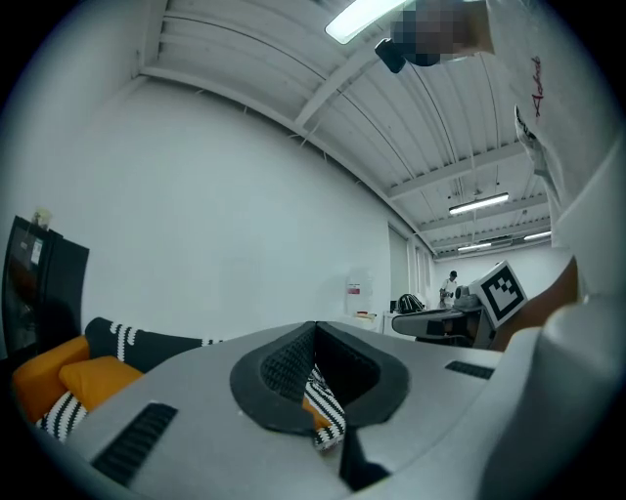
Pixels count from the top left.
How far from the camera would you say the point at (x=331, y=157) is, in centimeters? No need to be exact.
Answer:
189cm.
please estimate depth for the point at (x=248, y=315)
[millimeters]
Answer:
958mm.
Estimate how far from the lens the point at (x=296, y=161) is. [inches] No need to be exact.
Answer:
59in.
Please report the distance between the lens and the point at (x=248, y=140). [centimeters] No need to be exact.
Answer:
117cm.
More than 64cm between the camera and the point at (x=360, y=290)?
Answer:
Yes.
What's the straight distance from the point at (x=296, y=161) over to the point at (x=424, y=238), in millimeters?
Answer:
4337mm.
